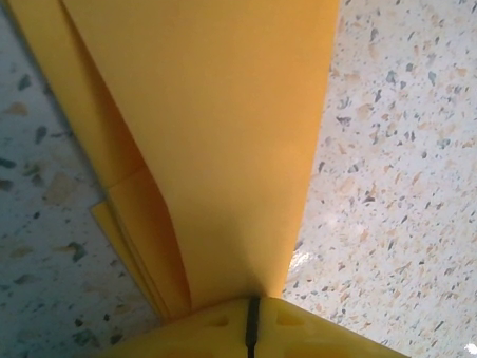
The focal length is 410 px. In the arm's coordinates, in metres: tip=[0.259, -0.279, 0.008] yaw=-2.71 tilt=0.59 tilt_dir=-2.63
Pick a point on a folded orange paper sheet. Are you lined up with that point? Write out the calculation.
Folded orange paper sheet: pixel (213, 75)
Going straight down, the gripper lands at: (247, 317)
Error right in the image ≈ -0.008 m
Error up in the image ≈ 0.057 m
Image right, in the arm's axes = (cos(yaw), sin(yaw)) = (cos(-2.71), sin(-2.71)) = (-0.908, -0.418)
Image up, in the arm's axes = (-sin(yaw), cos(yaw)) = (0.418, -0.908)
Move = error right * image right + error up * image up = -0.008 * (-0.908, -0.418) + 0.057 * (0.418, -0.908) = (0.031, -0.048) m
New position = tip + move = (0.259, -0.279) + (0.031, -0.048) = (0.290, -0.327) m
Length of the move = sqrt(0.031^2 + (-0.048)^2) = 0.057 m
Lined up (within 0.02 m)? 0.057 >= 0.02, so no
